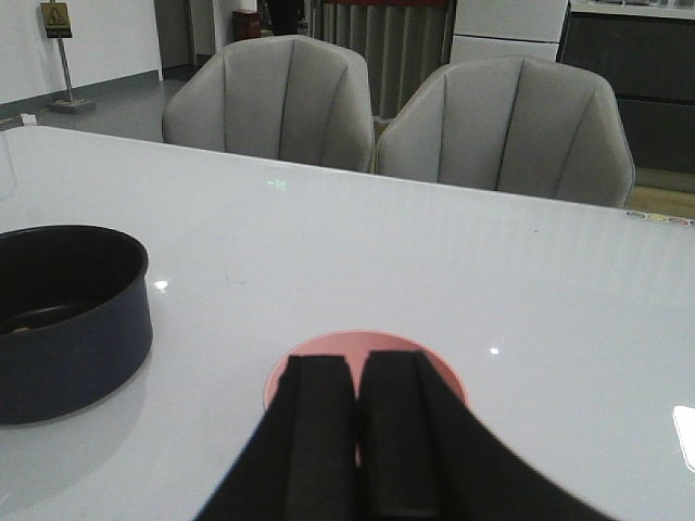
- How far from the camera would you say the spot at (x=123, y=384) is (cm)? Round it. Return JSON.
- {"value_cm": 44}
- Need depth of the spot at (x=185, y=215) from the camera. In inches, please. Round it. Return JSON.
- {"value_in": 29}
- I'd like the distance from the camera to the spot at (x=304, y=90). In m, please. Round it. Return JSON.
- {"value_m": 1.19}
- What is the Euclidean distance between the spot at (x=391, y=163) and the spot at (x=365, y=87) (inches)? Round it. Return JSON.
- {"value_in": 7}
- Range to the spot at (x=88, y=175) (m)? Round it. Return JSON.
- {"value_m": 0.86}
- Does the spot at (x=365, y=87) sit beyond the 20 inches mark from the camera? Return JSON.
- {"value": true}
